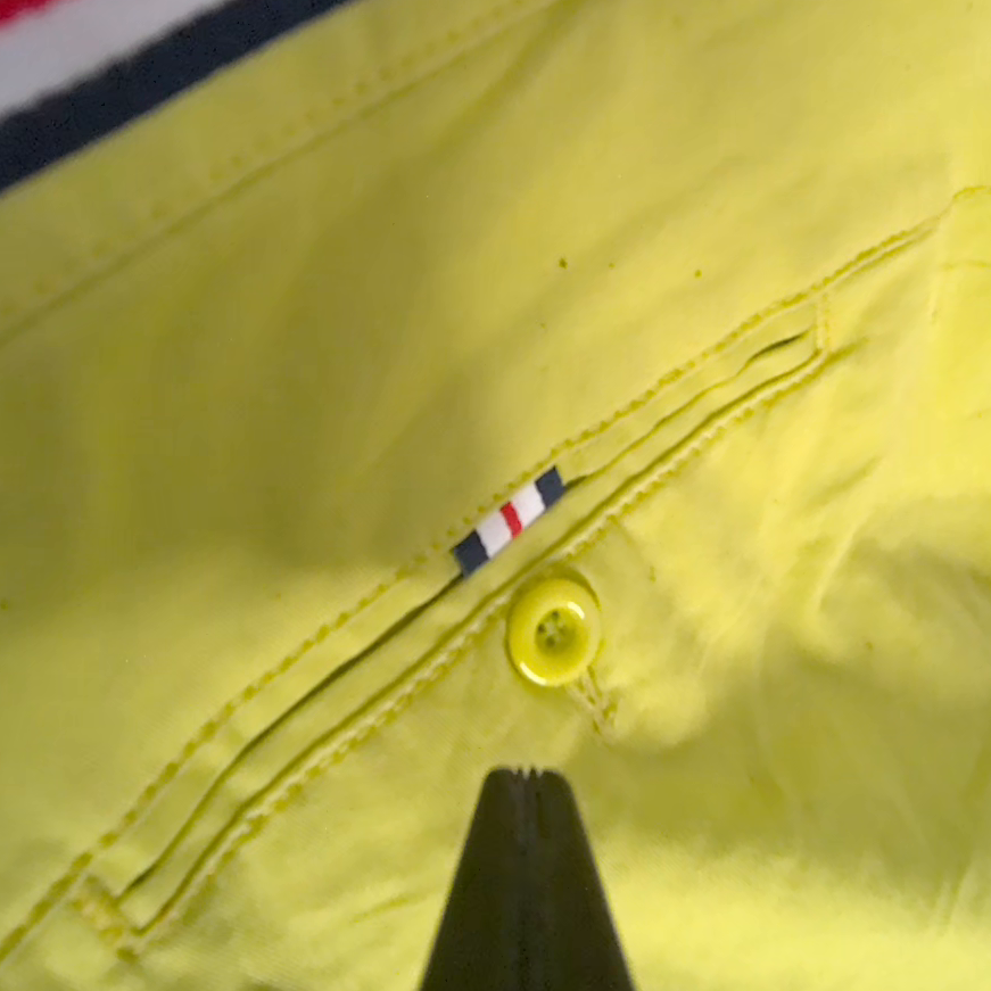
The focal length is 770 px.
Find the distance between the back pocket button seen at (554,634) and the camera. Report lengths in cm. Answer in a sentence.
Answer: From the viewpoint of this photo, the back pocket button seen at (554,634) is 11.2 cm away.
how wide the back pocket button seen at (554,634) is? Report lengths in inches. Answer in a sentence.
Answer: From the image, the width of the back pocket button seen at (554,634) is estimated at 0.5 in.
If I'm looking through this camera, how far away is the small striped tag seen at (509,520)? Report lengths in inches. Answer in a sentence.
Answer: The small striped tag seen at (509,520) is at a depth of 4.1 in.
